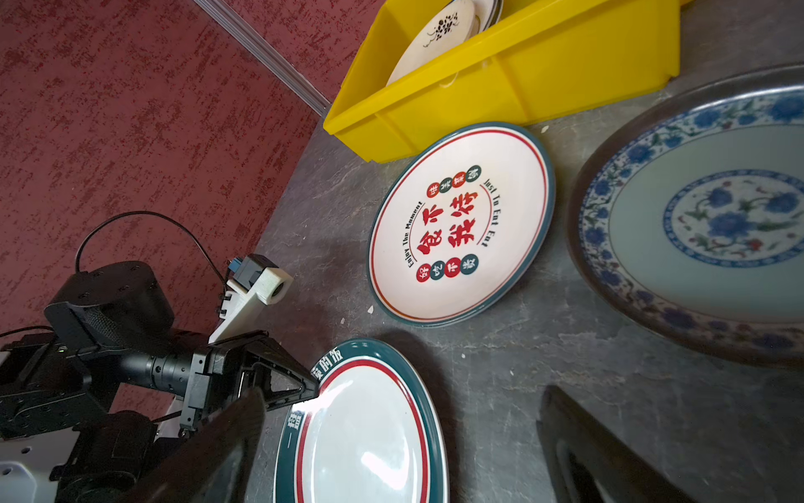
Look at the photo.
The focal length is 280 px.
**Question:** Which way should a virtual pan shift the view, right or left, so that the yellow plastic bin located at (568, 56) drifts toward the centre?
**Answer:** right

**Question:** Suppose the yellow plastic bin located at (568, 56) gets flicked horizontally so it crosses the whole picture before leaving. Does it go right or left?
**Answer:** left

